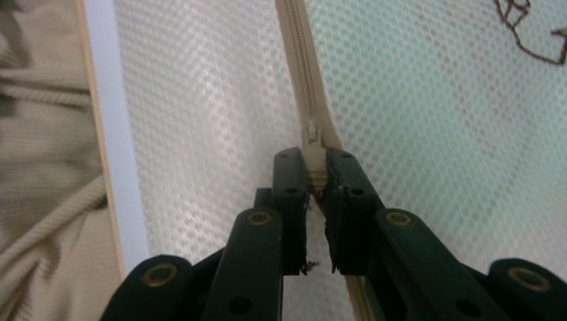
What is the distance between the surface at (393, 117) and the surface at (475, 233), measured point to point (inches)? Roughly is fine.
3 in.
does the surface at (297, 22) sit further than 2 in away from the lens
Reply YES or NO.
YES.
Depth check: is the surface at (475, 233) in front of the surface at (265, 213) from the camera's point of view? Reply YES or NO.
NO.
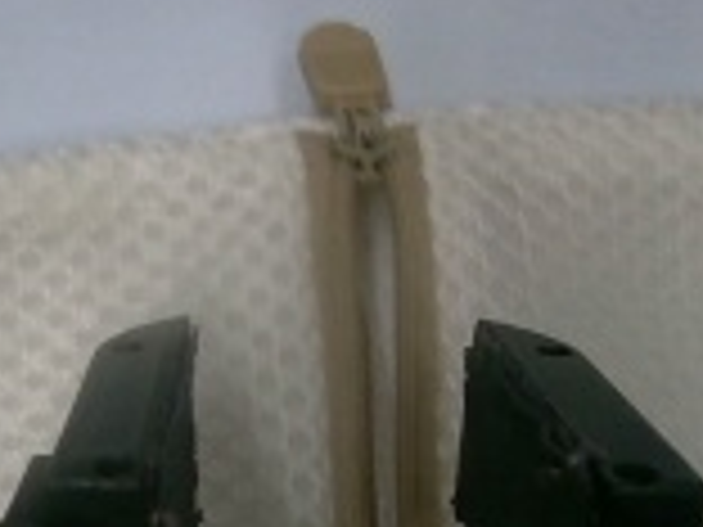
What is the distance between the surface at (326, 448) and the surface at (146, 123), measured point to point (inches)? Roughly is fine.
2 in.
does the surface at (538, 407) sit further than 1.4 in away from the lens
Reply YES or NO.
YES.
